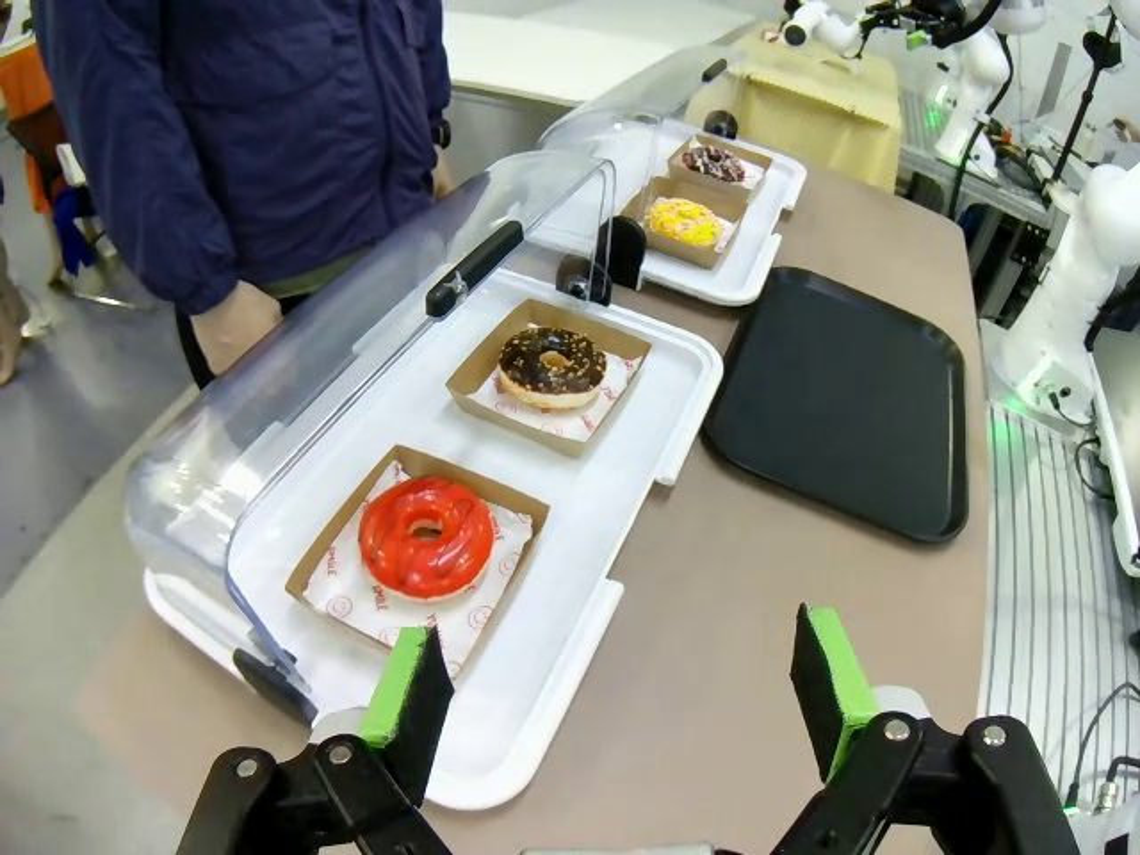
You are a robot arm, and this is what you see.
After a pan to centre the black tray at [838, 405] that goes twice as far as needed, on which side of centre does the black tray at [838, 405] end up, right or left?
left
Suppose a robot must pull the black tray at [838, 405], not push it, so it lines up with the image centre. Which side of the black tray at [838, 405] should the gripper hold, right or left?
left
